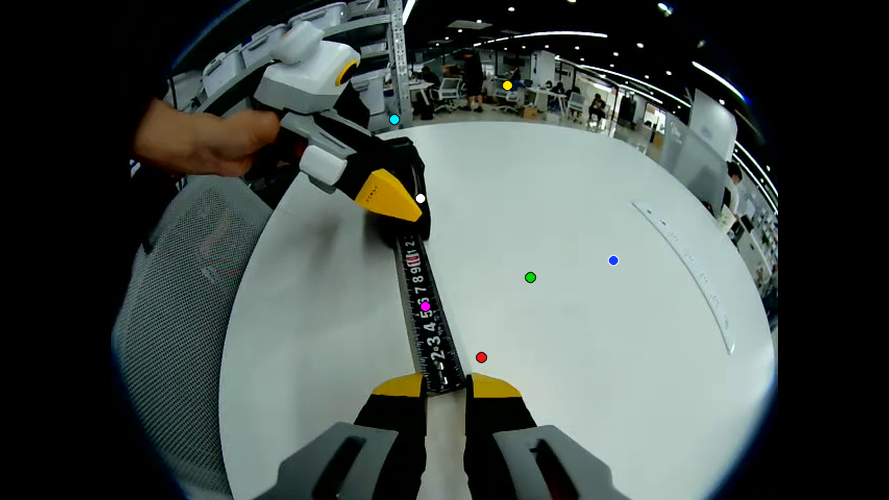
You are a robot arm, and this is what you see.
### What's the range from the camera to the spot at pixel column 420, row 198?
approx. 18.2 cm

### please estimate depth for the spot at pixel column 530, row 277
approx. 17.4 cm

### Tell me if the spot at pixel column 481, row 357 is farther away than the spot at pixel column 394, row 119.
no

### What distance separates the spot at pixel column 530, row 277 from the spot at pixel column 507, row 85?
approx. 507.7 cm

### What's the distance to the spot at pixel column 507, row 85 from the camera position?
approx. 334.4 cm

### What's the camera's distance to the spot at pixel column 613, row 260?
approx. 18.3 cm

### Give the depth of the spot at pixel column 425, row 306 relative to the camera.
approx. 14.1 cm

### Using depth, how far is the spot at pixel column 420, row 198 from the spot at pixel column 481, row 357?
approx. 13.5 cm

